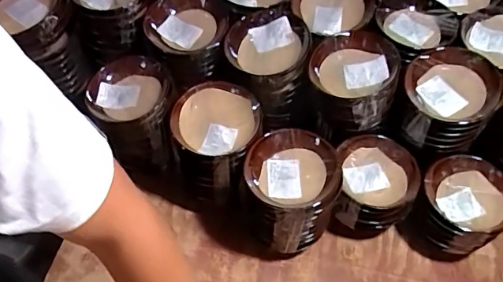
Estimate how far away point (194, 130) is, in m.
0.714
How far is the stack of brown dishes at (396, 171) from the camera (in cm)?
79.4
